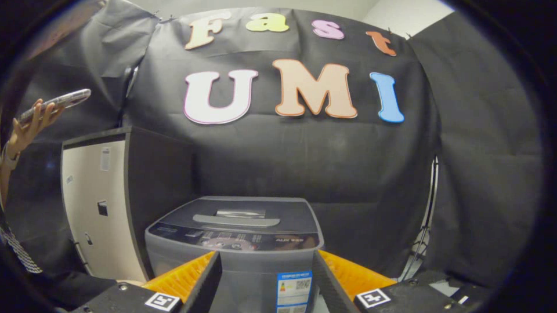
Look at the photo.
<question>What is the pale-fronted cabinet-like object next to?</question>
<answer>It is next to the grey washing machine, on its left.</answer>
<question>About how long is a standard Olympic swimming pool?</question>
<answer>A standard Olympic swimming pool is 50 metres long.</answer>
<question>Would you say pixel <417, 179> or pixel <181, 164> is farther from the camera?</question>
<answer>pixel <417, 179></answer>
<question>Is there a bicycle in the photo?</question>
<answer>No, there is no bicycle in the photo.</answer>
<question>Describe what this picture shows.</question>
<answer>A gripper with two orange-topped jaws faces a grey top-loading washing machine in a space lined with black sheeting and decorated with colourful letters, while a hand holds a phone-like object at the left.</answer>
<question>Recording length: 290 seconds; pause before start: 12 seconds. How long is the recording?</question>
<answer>The recording is 290 seconds long.</answer>
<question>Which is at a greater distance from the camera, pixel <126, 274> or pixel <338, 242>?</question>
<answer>pixel <338, 242></answer>
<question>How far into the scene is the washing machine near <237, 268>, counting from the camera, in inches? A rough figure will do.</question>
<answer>10 inches</answer>
